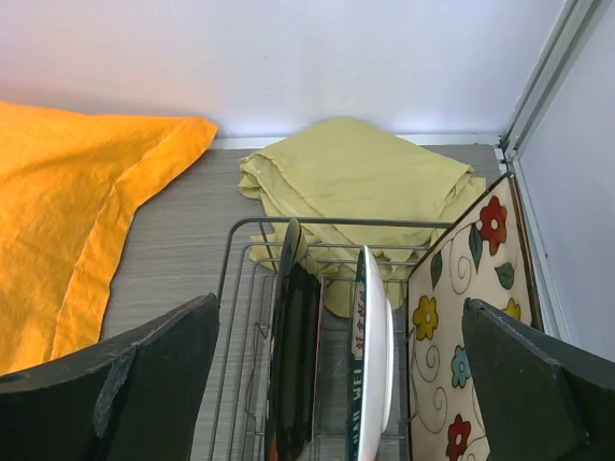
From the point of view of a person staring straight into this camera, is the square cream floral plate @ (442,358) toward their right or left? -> left
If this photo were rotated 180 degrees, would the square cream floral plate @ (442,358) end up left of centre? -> yes
